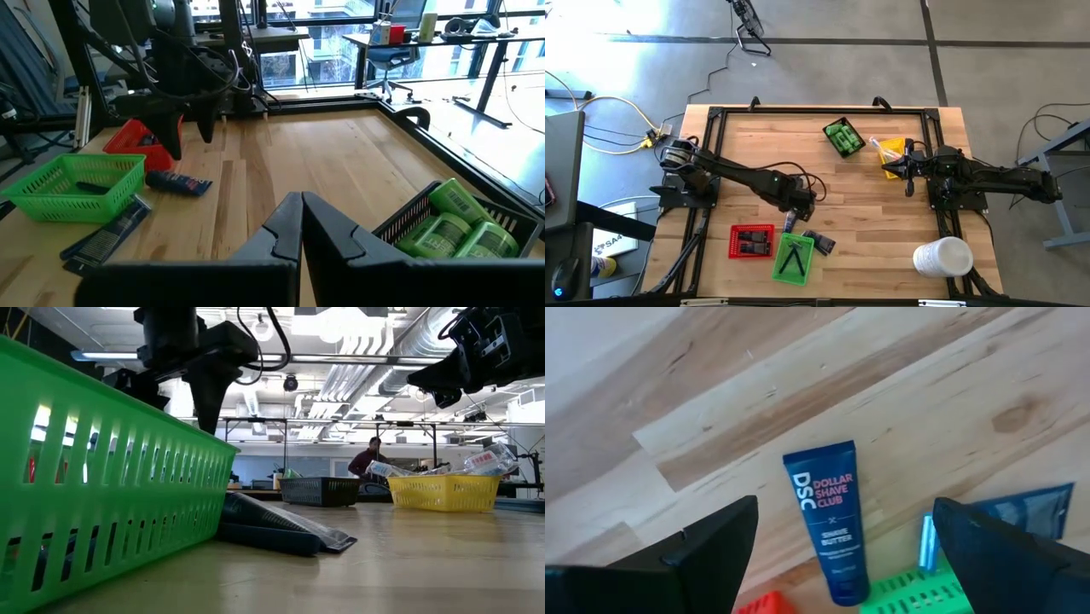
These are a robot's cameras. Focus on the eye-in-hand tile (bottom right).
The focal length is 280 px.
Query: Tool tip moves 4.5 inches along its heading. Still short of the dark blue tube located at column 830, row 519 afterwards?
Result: no
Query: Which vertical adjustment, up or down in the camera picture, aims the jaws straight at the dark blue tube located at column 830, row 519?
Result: down
